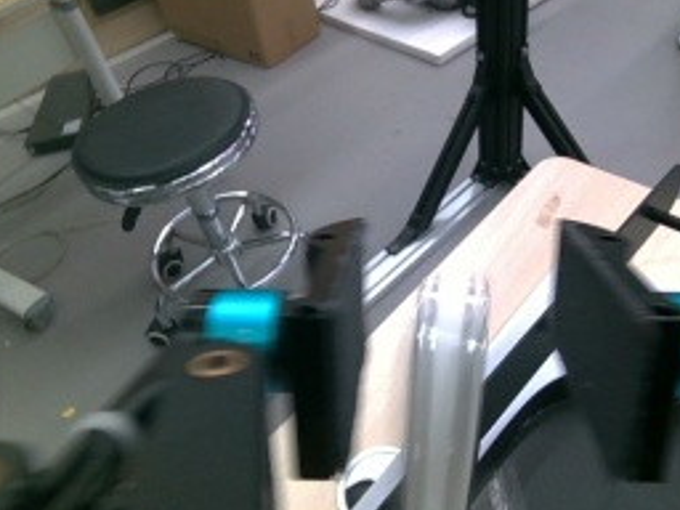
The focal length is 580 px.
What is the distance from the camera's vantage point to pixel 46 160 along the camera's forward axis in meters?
1.832

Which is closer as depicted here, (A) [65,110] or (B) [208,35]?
(A) [65,110]

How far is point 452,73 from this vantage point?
6.037 feet

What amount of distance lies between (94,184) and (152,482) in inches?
38.94

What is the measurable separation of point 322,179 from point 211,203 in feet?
1.501

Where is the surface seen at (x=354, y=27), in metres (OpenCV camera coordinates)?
(0.058, -0.838, 2.113)

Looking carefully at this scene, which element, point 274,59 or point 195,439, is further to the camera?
point 274,59

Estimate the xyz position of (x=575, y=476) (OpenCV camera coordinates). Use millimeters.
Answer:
(136, 128, 321)

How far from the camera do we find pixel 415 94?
1.785m

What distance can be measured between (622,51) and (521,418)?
1818 mm

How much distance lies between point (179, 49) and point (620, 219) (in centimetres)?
213.9

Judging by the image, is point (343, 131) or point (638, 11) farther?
point (638, 11)

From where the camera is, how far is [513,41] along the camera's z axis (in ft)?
3.793

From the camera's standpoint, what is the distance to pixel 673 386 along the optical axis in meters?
0.071

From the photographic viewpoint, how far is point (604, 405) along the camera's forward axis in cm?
8.3

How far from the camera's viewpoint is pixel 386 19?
6.923 feet

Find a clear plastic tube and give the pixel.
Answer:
(447,389)

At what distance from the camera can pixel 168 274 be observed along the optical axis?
4.254ft
